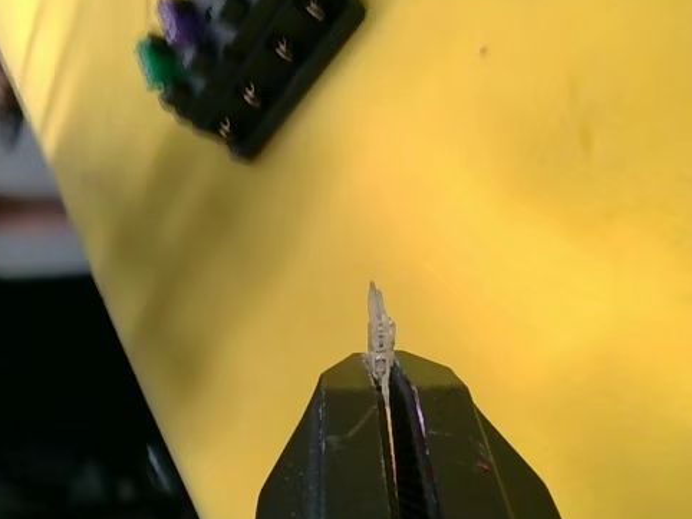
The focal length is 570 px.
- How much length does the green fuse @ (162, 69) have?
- around 1.6 centimeters
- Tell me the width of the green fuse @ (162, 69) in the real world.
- around 1.1 centimeters
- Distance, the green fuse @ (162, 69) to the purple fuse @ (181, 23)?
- around 1.6 centimeters
